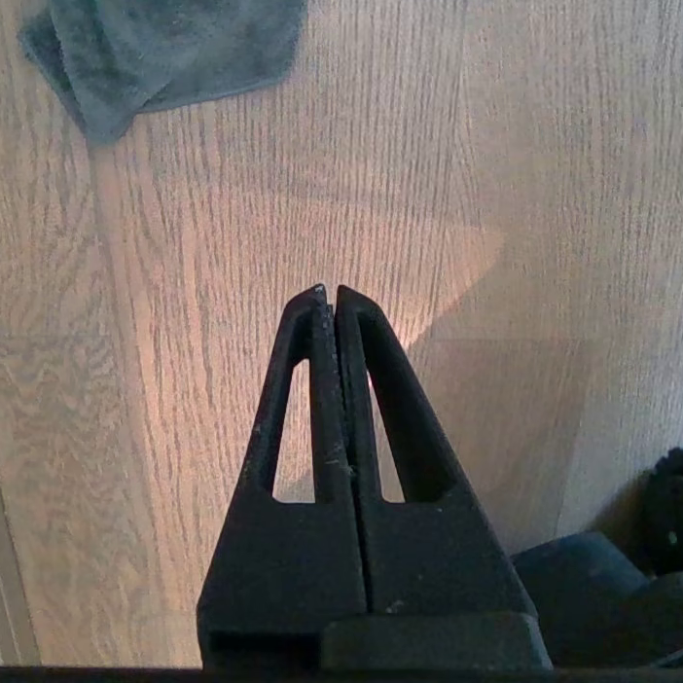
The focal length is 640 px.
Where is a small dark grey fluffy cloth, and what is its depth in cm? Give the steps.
Position in the image: (140, 47)
Edges: (34, 62), (291, 62)
Apparent size = 291 − 34 = 257 px
Physical size ≈ 16.5 cm
Depth = focal length × physical size ÷ apparent size = 640 × 16.5 ÷ 257 = 41.1 cm
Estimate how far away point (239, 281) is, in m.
0.478
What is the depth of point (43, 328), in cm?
48.9
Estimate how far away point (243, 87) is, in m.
0.419
